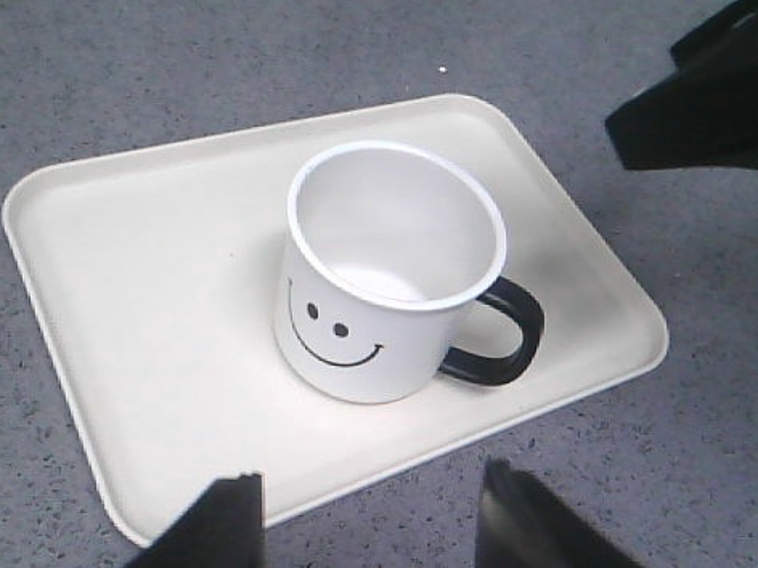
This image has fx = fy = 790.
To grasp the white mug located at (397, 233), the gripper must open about 9.1 centimetres.
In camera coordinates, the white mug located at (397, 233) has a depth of 38.0 centimetres.
